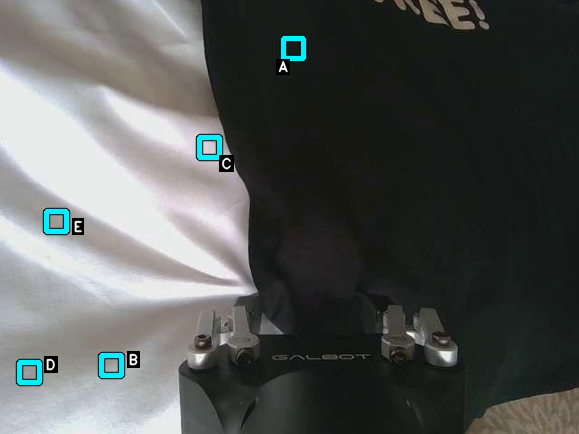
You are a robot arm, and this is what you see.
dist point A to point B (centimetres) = 22
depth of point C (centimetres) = 20
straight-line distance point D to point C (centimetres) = 14
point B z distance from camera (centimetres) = 17
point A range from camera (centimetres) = 24
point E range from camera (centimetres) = 17
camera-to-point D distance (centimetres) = 15
